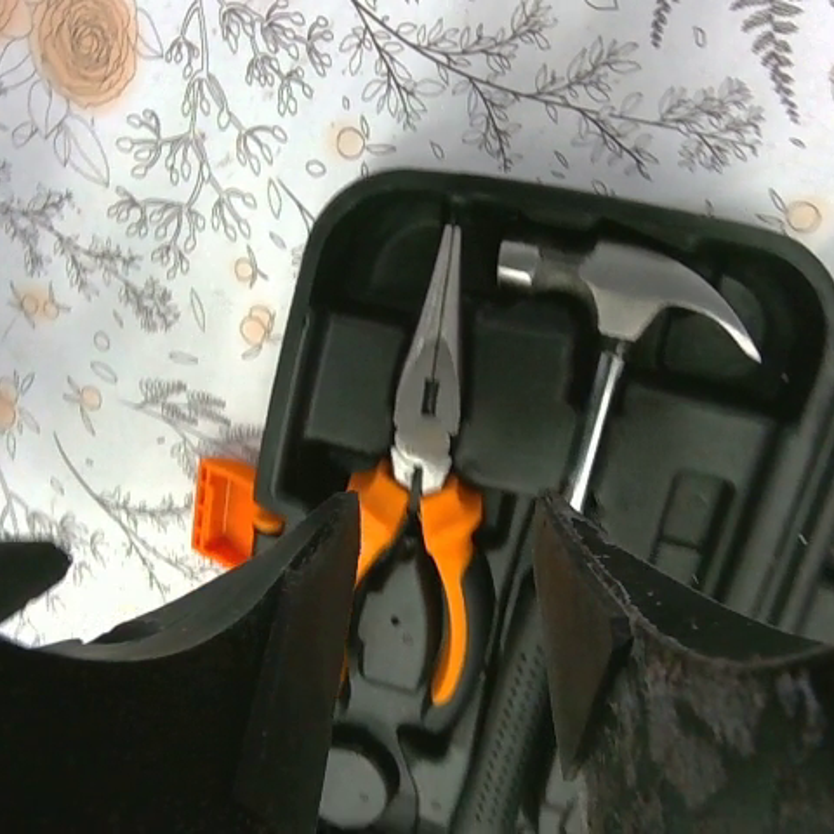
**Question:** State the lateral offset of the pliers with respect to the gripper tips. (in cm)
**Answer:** 0.9 centimetres left

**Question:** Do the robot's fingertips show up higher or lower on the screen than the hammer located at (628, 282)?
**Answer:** lower

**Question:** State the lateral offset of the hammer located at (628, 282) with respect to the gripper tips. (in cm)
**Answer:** 4.8 centimetres right

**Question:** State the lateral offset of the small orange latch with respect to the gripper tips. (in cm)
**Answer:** 8.0 centimetres left

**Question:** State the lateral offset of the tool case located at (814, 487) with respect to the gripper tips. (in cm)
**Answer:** 9.6 centimetres right

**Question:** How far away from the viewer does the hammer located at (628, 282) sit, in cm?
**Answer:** 17.9 centimetres

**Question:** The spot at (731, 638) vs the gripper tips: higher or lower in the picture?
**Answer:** lower

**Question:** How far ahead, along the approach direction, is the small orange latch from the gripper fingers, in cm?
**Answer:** 4.9 centimetres

